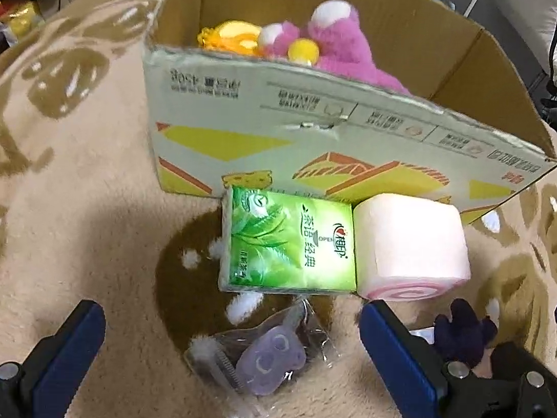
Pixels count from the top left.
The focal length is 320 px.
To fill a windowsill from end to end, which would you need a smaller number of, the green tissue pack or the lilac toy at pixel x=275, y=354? the green tissue pack
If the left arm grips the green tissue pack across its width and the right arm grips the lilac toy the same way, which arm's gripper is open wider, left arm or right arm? left arm
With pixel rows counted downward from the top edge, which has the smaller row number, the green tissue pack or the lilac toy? the green tissue pack
